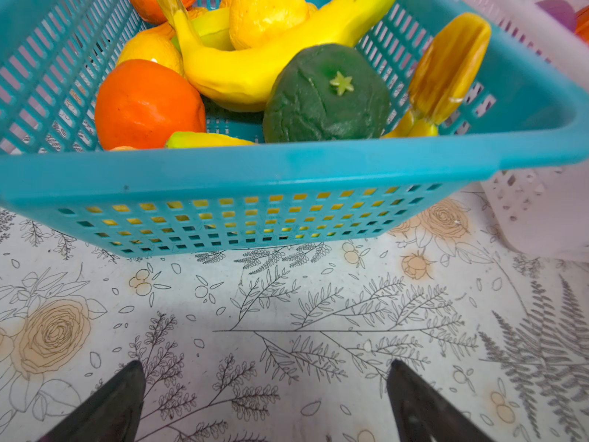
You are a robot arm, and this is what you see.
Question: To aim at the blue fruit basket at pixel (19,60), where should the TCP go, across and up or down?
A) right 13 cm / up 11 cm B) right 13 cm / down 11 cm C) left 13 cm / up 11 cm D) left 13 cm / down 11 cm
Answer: C)

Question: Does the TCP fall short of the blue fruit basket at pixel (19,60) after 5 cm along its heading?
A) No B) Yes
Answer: B)

